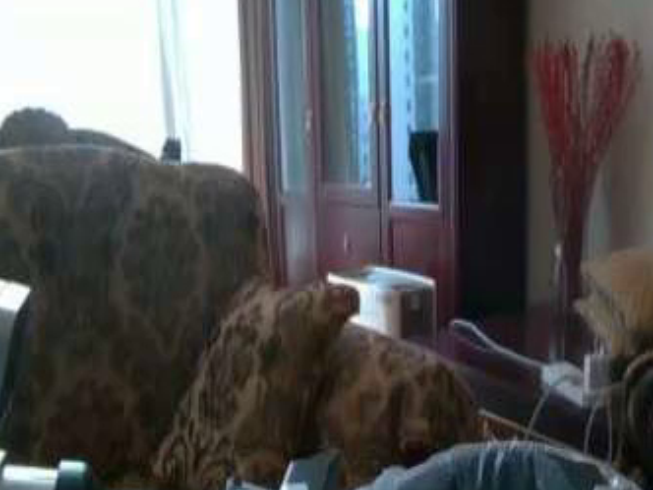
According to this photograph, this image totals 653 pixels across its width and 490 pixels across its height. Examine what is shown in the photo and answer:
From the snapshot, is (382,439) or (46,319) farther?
(46,319)

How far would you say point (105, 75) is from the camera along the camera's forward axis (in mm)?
3738

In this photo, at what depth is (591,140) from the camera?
87.17 inches

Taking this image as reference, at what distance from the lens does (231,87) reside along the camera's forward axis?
406.5 cm

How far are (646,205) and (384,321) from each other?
3.249ft

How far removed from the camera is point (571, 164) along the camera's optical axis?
2.223 meters

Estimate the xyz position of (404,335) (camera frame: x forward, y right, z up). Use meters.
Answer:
(2.232, 0.278, -0.240)

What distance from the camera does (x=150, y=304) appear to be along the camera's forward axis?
151.6 centimetres

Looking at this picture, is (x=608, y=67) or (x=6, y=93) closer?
(x=608, y=67)

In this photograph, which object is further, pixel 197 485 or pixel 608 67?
pixel 608 67

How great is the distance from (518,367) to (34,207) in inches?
50.31

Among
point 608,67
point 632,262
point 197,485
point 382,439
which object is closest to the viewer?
point 382,439

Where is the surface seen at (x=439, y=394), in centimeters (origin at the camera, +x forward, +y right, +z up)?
(120.4, 21.9, -21.5)

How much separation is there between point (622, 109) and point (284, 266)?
194.4 centimetres

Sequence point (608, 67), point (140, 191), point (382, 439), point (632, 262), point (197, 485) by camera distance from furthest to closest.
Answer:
point (608, 67) > point (632, 262) > point (140, 191) > point (197, 485) > point (382, 439)

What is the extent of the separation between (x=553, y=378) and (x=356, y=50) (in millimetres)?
1700

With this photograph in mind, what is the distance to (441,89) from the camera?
243.5 cm

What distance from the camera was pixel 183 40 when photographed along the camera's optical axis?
153.43 inches

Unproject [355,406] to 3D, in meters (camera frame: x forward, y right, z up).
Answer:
(1.227, 0.058, -0.234)

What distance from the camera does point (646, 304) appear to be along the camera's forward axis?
5.357 ft

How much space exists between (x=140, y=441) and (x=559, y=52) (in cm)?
170.0

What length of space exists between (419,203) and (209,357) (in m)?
1.369

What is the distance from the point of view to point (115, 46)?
376.0 centimetres
